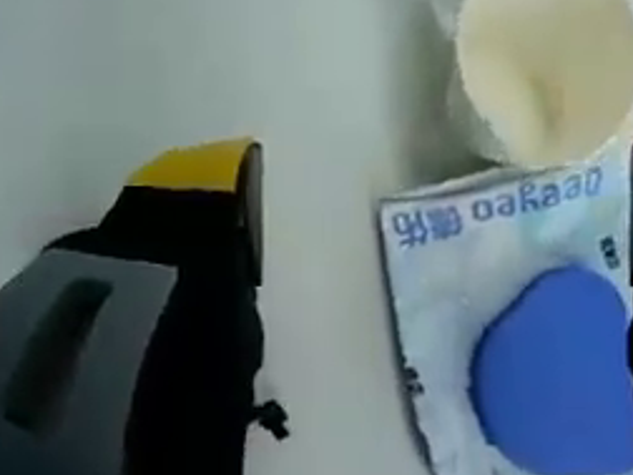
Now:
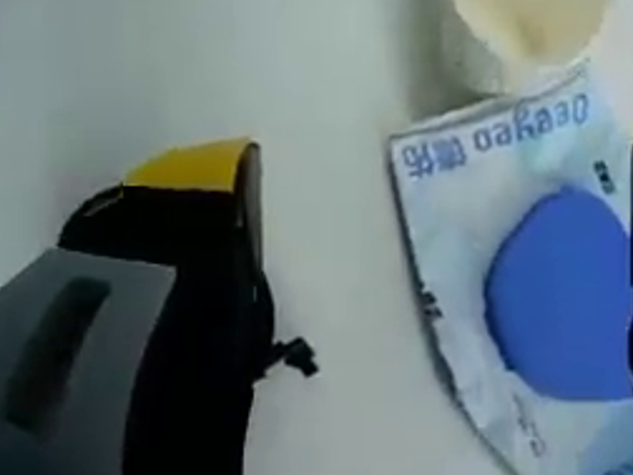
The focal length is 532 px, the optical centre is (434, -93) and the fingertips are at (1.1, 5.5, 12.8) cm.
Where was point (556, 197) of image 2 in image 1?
[558, 271]
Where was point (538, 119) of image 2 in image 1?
[545, 194]
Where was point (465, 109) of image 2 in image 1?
[467, 177]
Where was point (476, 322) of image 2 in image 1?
[458, 398]
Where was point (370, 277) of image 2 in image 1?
[352, 344]
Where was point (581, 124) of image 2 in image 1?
[592, 197]
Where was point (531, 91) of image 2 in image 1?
[540, 165]
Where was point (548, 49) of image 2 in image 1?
[567, 128]
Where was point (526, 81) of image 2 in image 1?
[537, 158]
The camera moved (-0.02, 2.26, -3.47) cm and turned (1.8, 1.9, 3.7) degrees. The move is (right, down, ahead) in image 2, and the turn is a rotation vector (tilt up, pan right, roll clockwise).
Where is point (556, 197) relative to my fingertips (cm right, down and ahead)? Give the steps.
Same point in image 1: (558, 271)
Lens distortion: too large to triangulate
Depth ≈ 20.7 cm
Right of the camera ≈ 5.4 cm
Down from the camera ≈ 12.9 cm
From the fingertips = (right, down, depth) - fingertips = (5.4, 12.9, 20.7) - (1.1, 5.5, 12.8) = (4.3, 7.4, 7.9) cm
Between the fingers? no
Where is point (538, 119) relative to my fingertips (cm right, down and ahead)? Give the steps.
Same point in image 1: (545, 194)
Lens distortion: too large to triangulate
Depth ≈ 22.4 cm
Right of the camera ≈ 4.7 cm
Down from the camera ≈ 9.6 cm
From the fingertips = (right, down, depth) - fingertips = (4.7, 9.6, 22.4) - (1.1, 5.5, 12.8) = (3.6, 4.1, 9.6) cm
Between the fingers? no
